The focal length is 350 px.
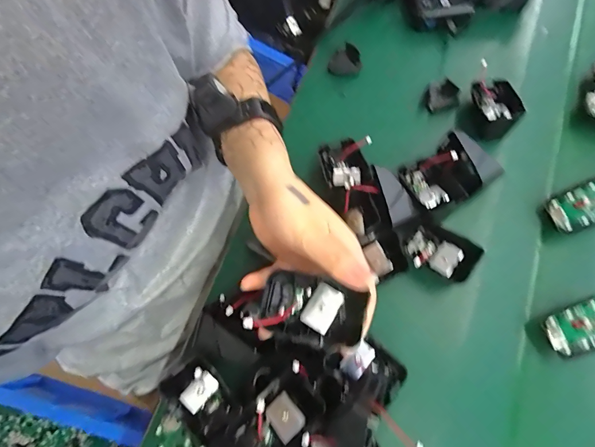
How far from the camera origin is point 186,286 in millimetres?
412

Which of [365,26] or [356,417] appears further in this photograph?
[365,26]

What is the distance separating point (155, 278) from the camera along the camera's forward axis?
37.6cm

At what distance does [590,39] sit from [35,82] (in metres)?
0.680

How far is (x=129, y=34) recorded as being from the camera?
0.223m

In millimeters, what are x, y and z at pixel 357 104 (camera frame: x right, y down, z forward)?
(70, -137, 393)

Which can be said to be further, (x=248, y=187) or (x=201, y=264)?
(x=201, y=264)

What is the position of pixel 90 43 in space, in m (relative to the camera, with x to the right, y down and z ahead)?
(-0.112, -0.098, 0.203)

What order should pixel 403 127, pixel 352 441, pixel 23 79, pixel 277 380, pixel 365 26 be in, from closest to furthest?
pixel 23 79 → pixel 352 441 → pixel 277 380 → pixel 403 127 → pixel 365 26

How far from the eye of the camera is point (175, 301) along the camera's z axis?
408 millimetres

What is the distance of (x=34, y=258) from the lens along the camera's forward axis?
9.19 inches

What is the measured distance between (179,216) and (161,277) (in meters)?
0.066

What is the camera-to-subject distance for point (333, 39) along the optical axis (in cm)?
42.2

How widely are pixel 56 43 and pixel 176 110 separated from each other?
96 millimetres

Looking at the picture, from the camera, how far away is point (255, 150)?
0.294 metres

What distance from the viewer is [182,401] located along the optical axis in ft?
0.999

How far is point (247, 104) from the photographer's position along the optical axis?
335 mm

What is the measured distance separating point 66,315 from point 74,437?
0.490m

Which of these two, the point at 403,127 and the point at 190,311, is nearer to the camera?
the point at 403,127

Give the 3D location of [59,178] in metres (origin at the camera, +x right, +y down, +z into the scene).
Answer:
(-0.141, -0.027, 0.224)

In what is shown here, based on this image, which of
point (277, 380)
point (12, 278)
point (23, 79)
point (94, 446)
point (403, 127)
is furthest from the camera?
point (94, 446)

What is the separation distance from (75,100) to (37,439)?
68.5cm

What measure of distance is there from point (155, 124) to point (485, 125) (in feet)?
1.108
